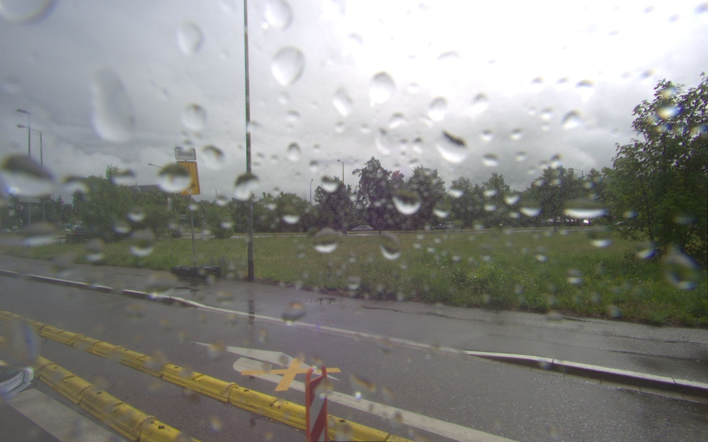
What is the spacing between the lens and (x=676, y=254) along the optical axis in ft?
32.9

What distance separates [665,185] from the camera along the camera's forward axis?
35.6 feet

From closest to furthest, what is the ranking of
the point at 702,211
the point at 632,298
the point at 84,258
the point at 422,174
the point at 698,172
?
1. the point at 632,298
2. the point at 702,211
3. the point at 698,172
4. the point at 84,258
5. the point at 422,174

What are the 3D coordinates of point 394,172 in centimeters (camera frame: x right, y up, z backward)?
(535, 715, -4882)

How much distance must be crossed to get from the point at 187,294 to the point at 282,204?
2498 inches

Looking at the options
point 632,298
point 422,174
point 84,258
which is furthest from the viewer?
point 422,174

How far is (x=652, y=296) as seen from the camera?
622cm

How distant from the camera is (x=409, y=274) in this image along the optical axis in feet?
30.0

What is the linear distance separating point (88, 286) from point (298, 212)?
2457 inches

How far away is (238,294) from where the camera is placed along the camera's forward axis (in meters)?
7.95

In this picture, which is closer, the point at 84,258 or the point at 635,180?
the point at 635,180

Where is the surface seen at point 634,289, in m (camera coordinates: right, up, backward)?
(5.03, -1.07, -6.52)

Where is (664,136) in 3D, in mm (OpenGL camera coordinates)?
(9081, 2574, -10592)

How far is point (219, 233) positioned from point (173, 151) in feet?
88.6

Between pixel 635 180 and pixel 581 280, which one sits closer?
pixel 581 280

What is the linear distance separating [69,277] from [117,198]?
21.7 meters

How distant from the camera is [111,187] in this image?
95.8ft

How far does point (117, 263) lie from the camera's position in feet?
44.3

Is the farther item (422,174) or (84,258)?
(422,174)

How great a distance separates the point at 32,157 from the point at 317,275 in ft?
75.0

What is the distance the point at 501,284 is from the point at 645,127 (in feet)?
26.4

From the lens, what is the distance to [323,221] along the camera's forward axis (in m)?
78.8

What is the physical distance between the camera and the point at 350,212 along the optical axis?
75.7m
